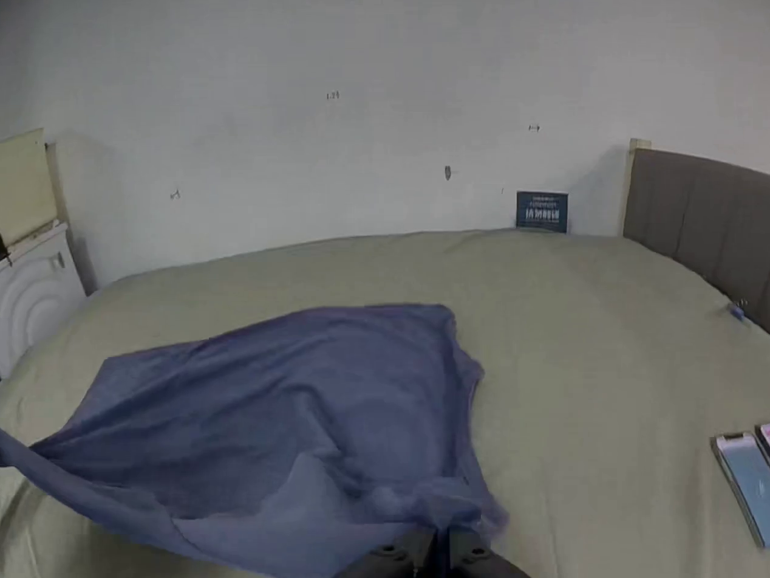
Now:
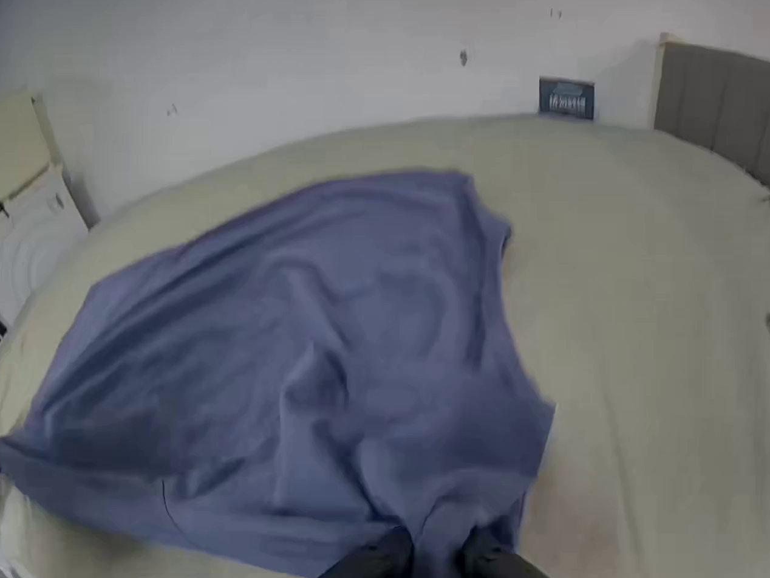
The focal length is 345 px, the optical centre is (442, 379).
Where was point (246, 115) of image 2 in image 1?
[246, 210]
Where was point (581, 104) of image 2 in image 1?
[555, 216]
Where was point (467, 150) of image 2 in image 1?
[448, 279]
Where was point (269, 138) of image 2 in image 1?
[266, 236]
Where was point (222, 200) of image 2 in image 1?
[221, 307]
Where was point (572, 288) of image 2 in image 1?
[532, 439]
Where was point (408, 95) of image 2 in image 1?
[396, 207]
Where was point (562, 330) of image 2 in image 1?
[521, 482]
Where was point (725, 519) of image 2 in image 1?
out of view
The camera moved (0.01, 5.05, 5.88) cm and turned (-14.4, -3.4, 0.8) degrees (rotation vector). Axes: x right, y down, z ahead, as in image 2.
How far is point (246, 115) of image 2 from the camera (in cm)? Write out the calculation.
Same point in image 1: (246, 210)
Lens distortion: too large to triangulate
Estimated depth ≈ 76.3 cm
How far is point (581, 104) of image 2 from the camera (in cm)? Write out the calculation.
Same point in image 1: (555, 216)
Lens distortion: too large to triangulate
Estimated depth ≈ 77.8 cm
